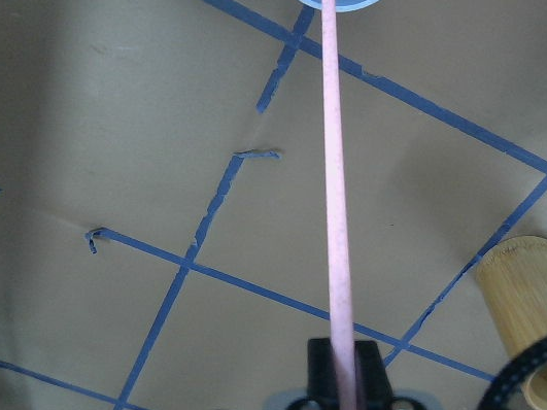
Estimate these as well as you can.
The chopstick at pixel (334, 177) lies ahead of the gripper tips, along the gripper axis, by 3.0 centimetres.
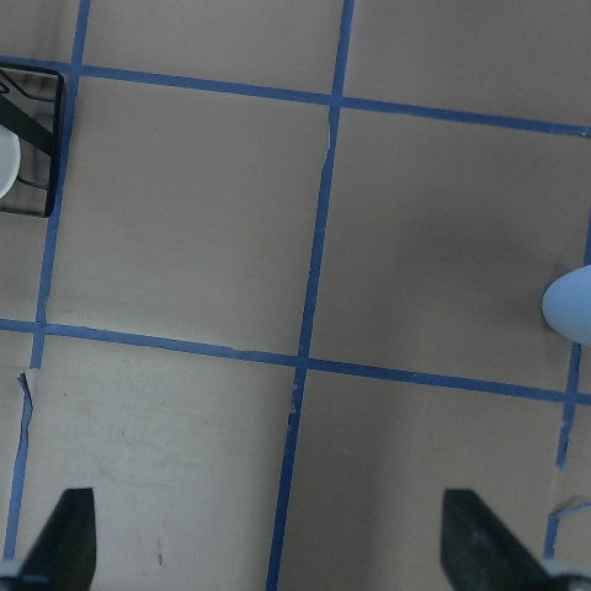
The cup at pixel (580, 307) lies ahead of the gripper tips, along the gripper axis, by 28.1 centimetres.
